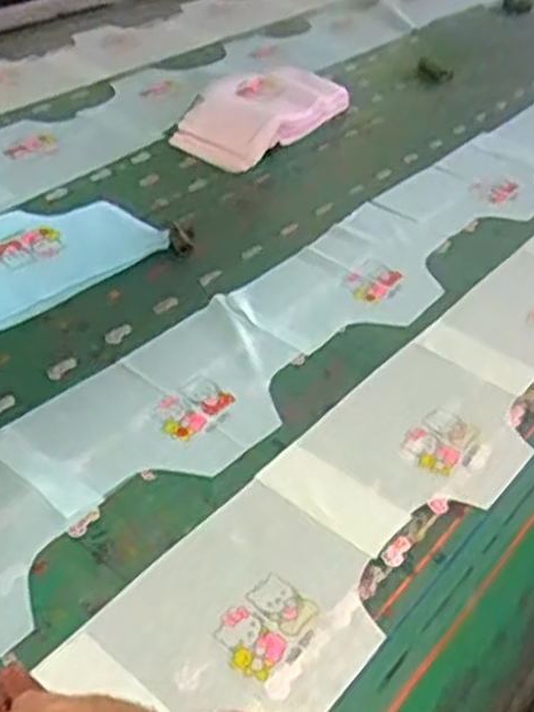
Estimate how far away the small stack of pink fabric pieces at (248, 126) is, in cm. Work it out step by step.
Edge pixels: (184, 152), (317, 74)
Actual size: about 22.8 cm
Size in pixels = sqrt((317 - 184)^2 + (152 - 74)^2) = 154 px
Focal length: about 870 px
Distance from the camera = focal length * actual size / size in pixels = 870 * 22.8 / 154 = 128.8 cm
